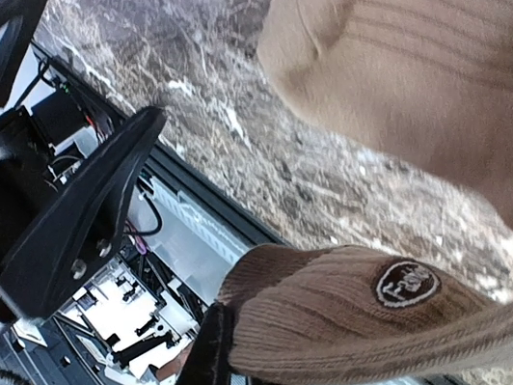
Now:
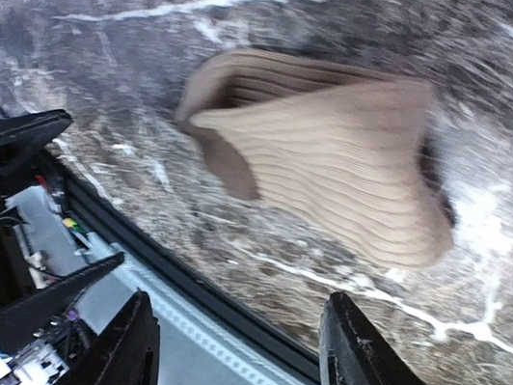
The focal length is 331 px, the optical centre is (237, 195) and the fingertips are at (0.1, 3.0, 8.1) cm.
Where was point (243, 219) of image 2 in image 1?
[358, 197]
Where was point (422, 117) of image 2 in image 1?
out of view
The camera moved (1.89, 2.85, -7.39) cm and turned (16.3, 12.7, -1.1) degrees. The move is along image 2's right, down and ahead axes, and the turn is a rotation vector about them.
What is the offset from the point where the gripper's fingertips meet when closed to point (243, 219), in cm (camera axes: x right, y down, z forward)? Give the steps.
In image 1: (358, 197)
Lens distortion: small
With the camera's turn undone = (358, 197) rotated by (-16.3, -12.7, 1.1) degrees = (282, 293)
Parallax in y = 293 − 219 = 74 px
Pixels from centre = 293 − 195 = 98 px
Depth = (focal length × move down − pixels from centre × move ahead) ÷ parallax = (331 × 2.85 − 98 × (-7.39)) ÷ 74 = (943.35 − (-724.22)) ÷ 74 = 1667.57 ÷ 74 = 22.5 cm
Right of the camera = (x − centre x) × depth ÷ focal length = (243 − 237) × 22.5 ÷ 331 = 0.4 cm
Down from the camera = (y − centre y) × depth ÷ focal length = (219 − 195) × 22.5 ÷ 331 = 1.6 cm
Offset = (right, down, depth) − fingertips = (0.4, 1.6, 22.5) − (0.1, 3.0, 8.1) = (0.3, -1.4, 14.4) cm
Between the fingers? no
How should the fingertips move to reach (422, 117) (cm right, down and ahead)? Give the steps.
In image 1: out of view, so can't triangulate
Depth ≈ 10.4 cm
Right of the camera ≈ 6.7 cm
Down from the camera ≈ -2.8 cm
Offset = (right, down, depth) − fingertips = (6.7, -2.8, 10.4) − (0.1, 3.0, 8.1) = (6.6, -5.8, 2.3) cm
Between the fingers? no
